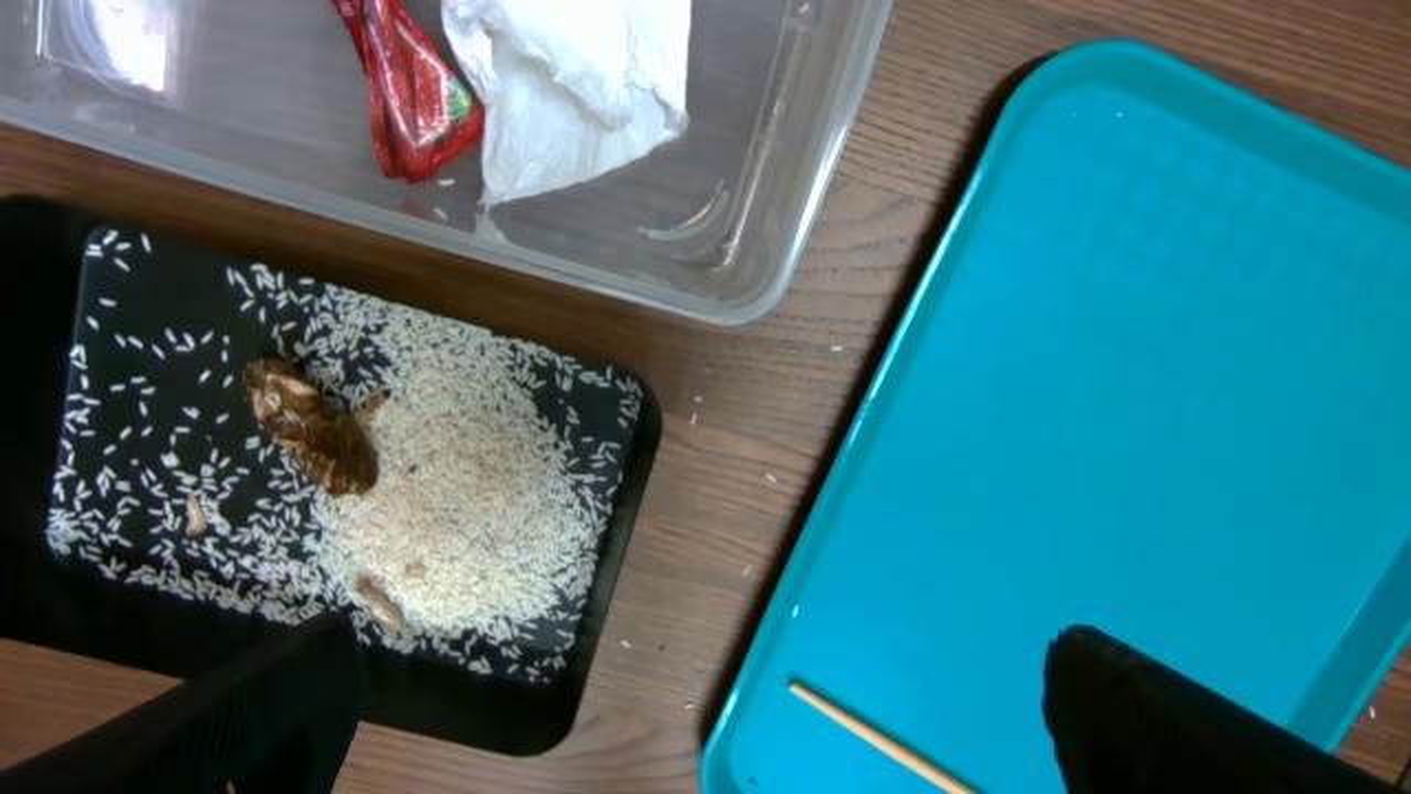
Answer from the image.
[request] Which side of the photo is the red wrapper on, left or right? Return JSON.
[reply] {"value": "left"}
[request] Turn this picture through a half turn: is the red wrapper then on the left or right of it? Return JSON.
[reply] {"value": "right"}
